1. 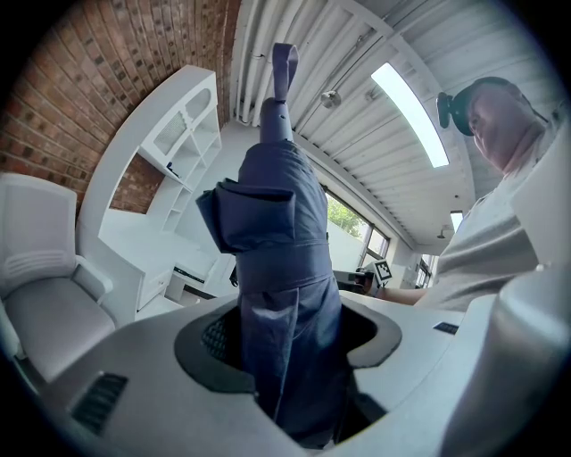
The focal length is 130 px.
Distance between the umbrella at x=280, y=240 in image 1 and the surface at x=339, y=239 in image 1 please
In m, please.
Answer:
2.87
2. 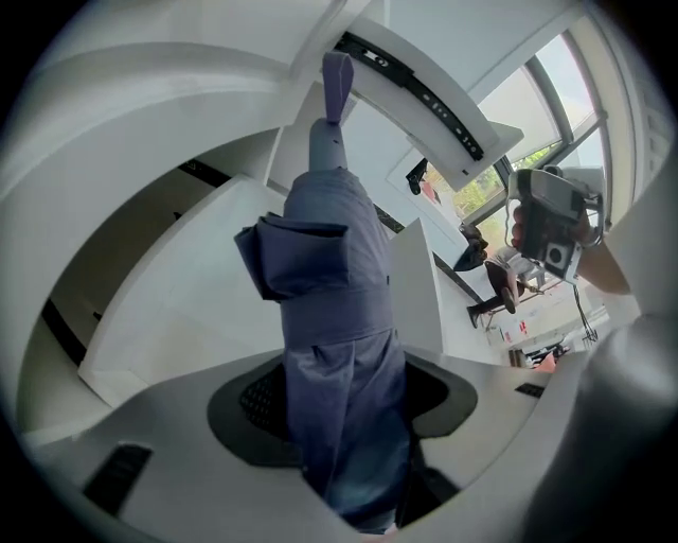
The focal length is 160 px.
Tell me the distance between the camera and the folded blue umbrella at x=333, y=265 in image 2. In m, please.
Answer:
0.07
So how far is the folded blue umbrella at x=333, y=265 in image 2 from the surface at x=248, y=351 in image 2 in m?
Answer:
0.21
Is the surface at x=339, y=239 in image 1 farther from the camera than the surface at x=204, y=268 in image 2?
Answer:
yep
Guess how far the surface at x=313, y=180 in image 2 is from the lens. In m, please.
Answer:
0.09
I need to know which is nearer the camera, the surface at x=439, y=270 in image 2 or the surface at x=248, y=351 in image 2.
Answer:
surface at x=248, y=351 in image 2
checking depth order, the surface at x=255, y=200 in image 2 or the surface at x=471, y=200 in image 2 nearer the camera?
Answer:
surface at x=255, y=200 in image 2
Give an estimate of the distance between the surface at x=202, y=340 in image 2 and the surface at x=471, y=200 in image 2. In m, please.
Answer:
1.89
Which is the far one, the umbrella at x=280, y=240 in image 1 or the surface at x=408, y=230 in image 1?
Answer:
surface at x=408, y=230 in image 1
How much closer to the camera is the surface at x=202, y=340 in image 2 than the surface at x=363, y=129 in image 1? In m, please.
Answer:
1.21
